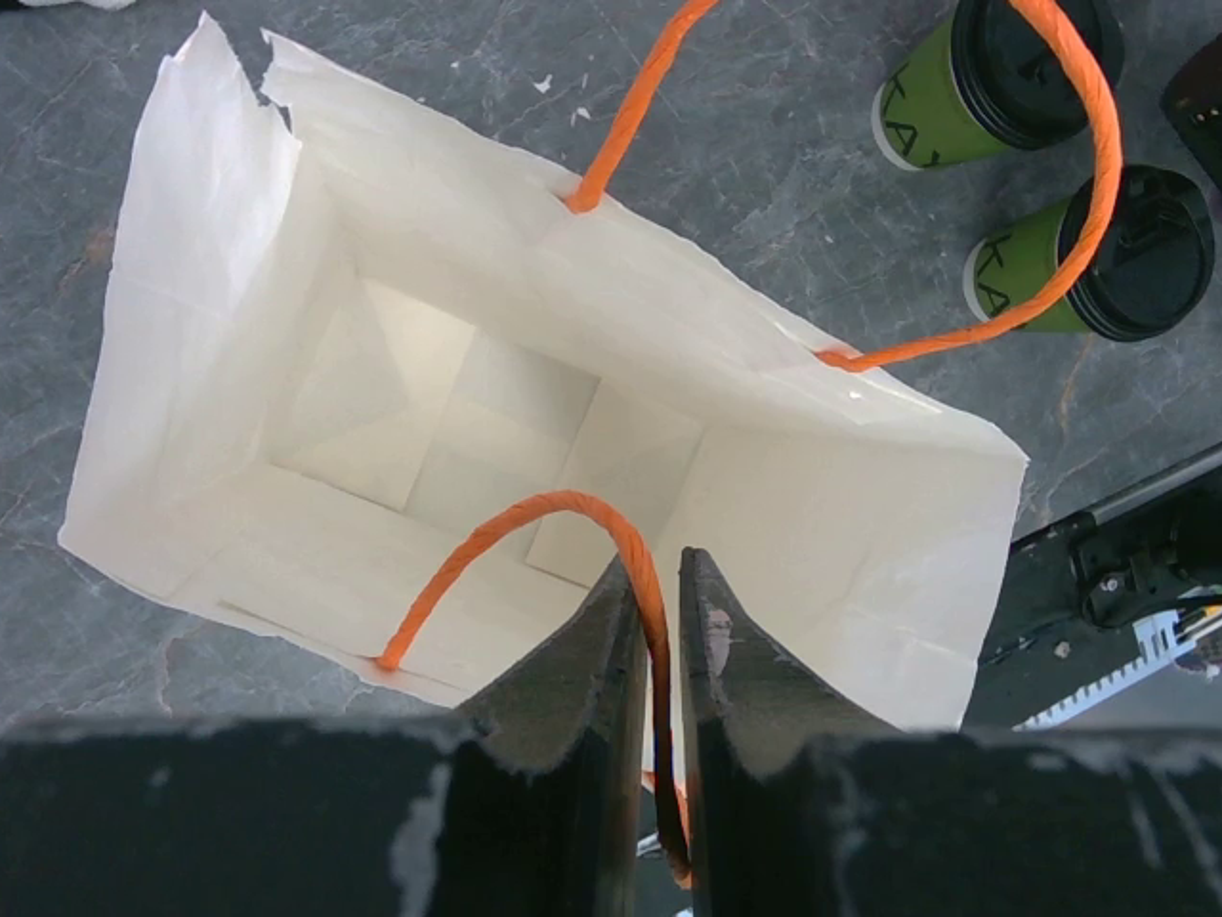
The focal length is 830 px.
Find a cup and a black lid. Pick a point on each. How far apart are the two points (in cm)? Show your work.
Cup: at (976, 100), depth ≈ 39.6 cm
Black lid: at (1138, 291), depth ≈ 41.7 cm
Offset across the image ≈ 12.6 cm
Depth offset = 41.7 − 39.6 = 2.1 cm
Straight-line distance = √(offset across the image² + depth offset²) = √(12.6² + 2.1²) = 12.8 cm
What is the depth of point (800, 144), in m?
0.486
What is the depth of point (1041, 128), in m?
0.399
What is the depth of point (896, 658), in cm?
24.1
